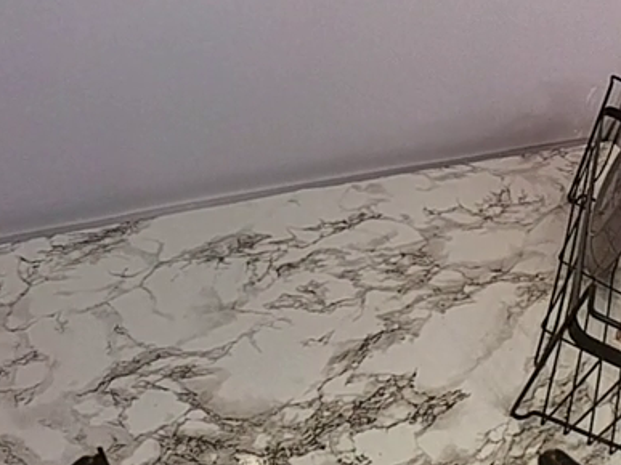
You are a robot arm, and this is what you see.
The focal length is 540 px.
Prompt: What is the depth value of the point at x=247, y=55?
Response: The point at x=247, y=55 is at a depth of 21.6 inches.

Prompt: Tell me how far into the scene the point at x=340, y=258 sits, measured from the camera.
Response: Along the camera's viewing axis, the point at x=340, y=258 is 23.7 inches out.

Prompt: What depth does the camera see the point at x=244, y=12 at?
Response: The z-distance from the camera to the point at x=244, y=12 is 20.2 inches.

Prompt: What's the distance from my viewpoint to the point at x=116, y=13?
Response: The picture puts the point at x=116, y=13 at a depth of 18.2 inches.

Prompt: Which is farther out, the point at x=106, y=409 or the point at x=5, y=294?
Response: Given the point at x=106, y=409 and the point at x=5, y=294, the farther one from the lens is the point at x=5, y=294.

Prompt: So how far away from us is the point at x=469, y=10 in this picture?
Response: Relative to the camera, the point at x=469, y=10 sits at a depth of 23.9 inches.

